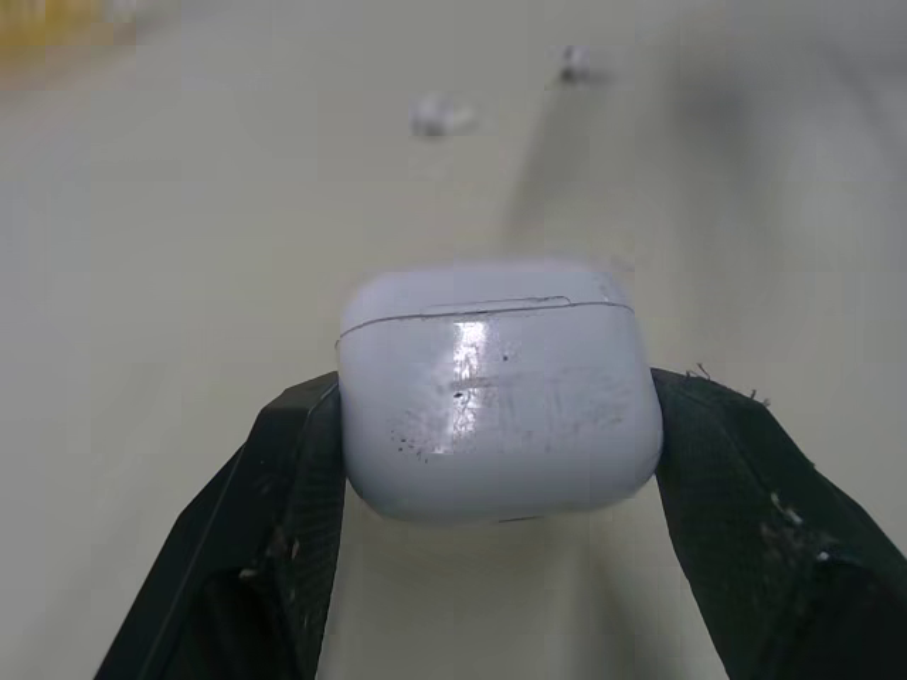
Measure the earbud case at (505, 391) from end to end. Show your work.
Physical size ≈ 4.9 cm
Edge pixels: (341, 403), (652, 381)
Apparent size = sqrt((652 - 341)^2 + (403 - 381)^2) = 312 px
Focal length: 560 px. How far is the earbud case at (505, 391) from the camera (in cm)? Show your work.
Distance = focal length * physical size / apparent size = 560 * 4.9 / 312 = 8.8 cm
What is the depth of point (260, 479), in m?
0.067
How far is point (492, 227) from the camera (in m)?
0.220
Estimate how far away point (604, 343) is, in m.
0.088
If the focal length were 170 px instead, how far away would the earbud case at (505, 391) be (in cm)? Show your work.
Distance = focal length * physical size / apparent size = 170 * 4.9 / 312 = 2.7 cm
